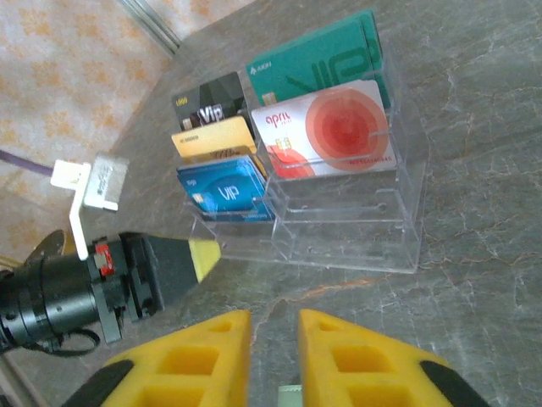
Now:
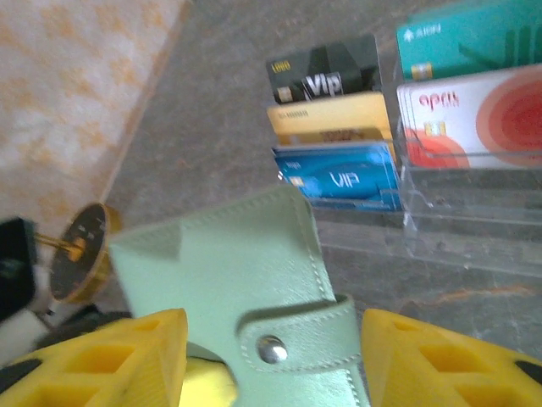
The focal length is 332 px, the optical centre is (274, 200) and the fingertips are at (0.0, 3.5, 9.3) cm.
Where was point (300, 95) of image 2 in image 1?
[197, 123]
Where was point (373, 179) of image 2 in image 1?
[248, 190]
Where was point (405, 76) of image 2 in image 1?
[259, 103]
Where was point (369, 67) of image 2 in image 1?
[239, 98]
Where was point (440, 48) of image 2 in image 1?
[275, 79]
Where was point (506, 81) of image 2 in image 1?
[314, 101]
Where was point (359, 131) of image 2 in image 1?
[235, 150]
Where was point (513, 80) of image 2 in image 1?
[318, 99]
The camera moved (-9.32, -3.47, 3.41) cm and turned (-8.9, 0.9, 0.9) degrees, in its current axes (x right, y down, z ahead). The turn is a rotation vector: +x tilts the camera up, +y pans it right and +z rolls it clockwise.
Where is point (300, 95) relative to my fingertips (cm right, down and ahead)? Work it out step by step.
In image 1: (197, 123)
Lens distortion: small
Without the rotation = (197, 123) rotated by (8.9, -0.9, -0.9) degrees = (186, 67)
Parallax in x = 186 - 300 = -114 px
Pixels from centre = 186 - 274 = -88 px
Depth = (focal length * move right - pixels from centre * move ahead) / parallax = (332 * (-9.32) - (-88) * 3.41) / (-114) = (-3094.24 - (-300.08)) / (-114) = -2794.16 / (-114) = 24.5 cm
Right of the camera = (x - centre x) * depth / focal length = (300 - 274) * 24.5 / 332 = 1.9 cm
Down from the camera = (y - centre y) * depth / focal length = (95 - 200) * 24.5 / 332 = -7.7 cm
Offset = (right, down, depth) - fingertips = (1.9, -7.7, 24.5) - (0.0, 3.5, 9.3) = (1.9, -11.2, 15.2) cm
Would the fingertips close on that exact spot? no
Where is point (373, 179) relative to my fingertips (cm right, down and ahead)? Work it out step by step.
In image 1: (248, 190)
Lens distortion: small
Without the rotation = (248, 190) rotated by (8.9, -0.9, -0.9) degrees = (242, 138)
Parallax in x = 242 - 373 = -131 px
Pixels from centre = 242 - 274 = -32 px
Depth = (focal length * move right - pixels from centre * move ahead) / parallax = (332 * (-9.32) - (-32) * 3.41) / (-131) = (-3094.24 - (-109.12)) / (-131) = -2985.12 / (-131) = 22.8 cm
Right of the camera = (x - centre x) * depth / focal length = (373 - 274) * 22.8 / 332 = 6.8 cm
Down from the camera = (y - centre y) * depth / focal length = (179 - 200) * 22.8 / 332 = -1.4 cm
Offset = (right, down, depth) - fingertips = (6.8, -1.4, 22.8) - (0.0, 3.5, 9.3) = (6.8, -4.9, 13.5) cm
Would the fingertips close on that exact spot? no
